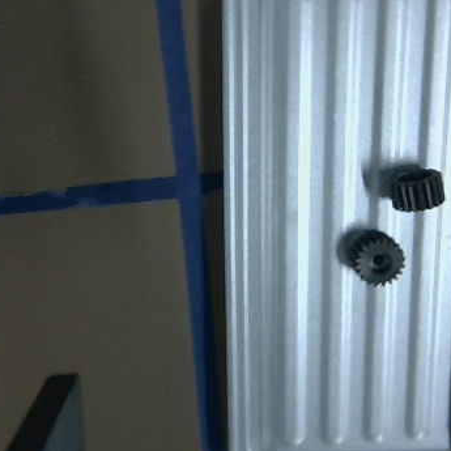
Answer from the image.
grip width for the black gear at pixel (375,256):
2.4 cm
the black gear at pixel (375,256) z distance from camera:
27.0 cm
